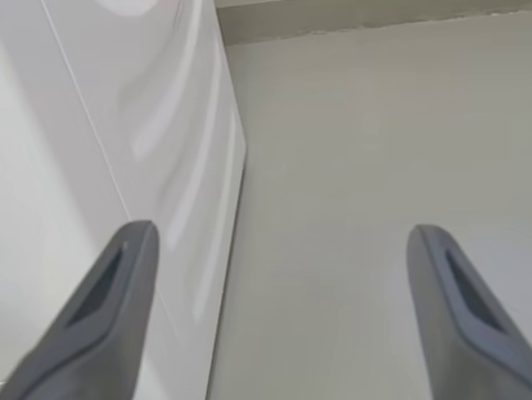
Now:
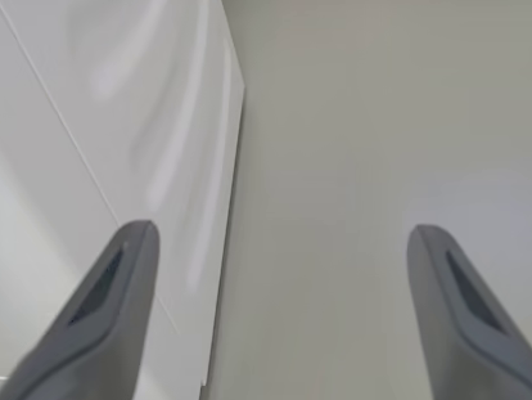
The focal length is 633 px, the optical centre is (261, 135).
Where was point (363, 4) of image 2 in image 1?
[354, 80]
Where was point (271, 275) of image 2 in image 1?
[264, 314]
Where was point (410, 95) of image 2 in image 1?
[392, 162]
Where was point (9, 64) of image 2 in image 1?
[79, 130]
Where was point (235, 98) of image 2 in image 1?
[238, 158]
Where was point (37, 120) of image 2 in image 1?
[95, 171]
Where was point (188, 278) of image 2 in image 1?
[193, 310]
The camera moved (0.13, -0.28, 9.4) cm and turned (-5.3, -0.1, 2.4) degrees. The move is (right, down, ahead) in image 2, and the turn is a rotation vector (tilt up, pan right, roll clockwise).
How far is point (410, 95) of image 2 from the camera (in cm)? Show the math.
Same point in image 1: (392, 162)
Lens distortion: small
Without the rotation = (392, 162) rotated by (5.3, 0.1, -2.4) degrees = (393, 98)
Shift in x = 393 − 410 = -17 px
Pixels from centre = 393 − 261 = 132 px
Depth = (focal length × move right − pixels from centre × move ahead) ÷ shift = (633 × 0.13 − 132 × 9.4) ÷ (-17) = (82.29 − 1240.8) ÷ (-17) = -1158.51 ÷ (-17) = 68.1 cm
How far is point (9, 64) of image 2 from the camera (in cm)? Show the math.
Same point in image 1: (79, 130)
Lens distortion: small
Without the rotation = (79, 130) rotated by (5.3, 0.1, -2.4) degrees = (78, 79)
Shift in x = 78 − 9 = 69 px
Pixels from centre = 78 − 261 = -183 px
Depth = (focal length × move right − pixels from centre × move ahead) ÷ shift = (633 × 0.13 − (-183) × 9.4) ÷ 69 = (82.29 − (-1720.2)) ÷ 69 = 1802.49 ÷ 69 = 26.1 cm
